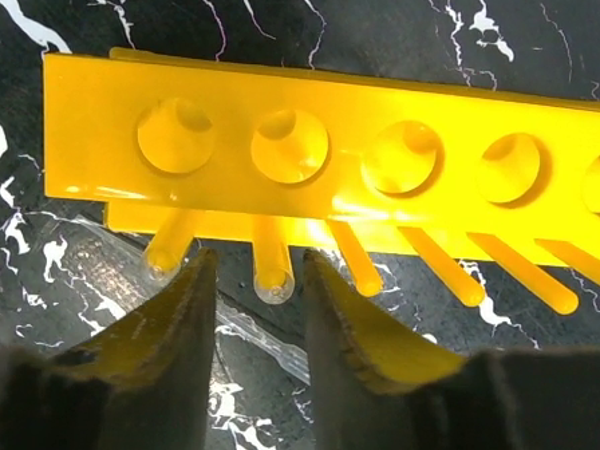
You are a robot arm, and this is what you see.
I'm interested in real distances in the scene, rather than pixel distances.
The distance separating point (x=38, y=90) and point (x=518, y=56) is roughly 209 mm.
In this image, the depth of point (x=375, y=32) is roughly 222 mm.
Along the camera's viewing axis, point (x=540, y=141) is 150 mm out.
In this image, the depth of point (x=82, y=283) is roughly 242 mm.
Measured in 3D, the distance from point (x=540, y=141) to point (x=595, y=12) is 122 mm.
Measured in 3D, the distance from point (x=82, y=283) to point (x=193, y=83) is 146 mm.
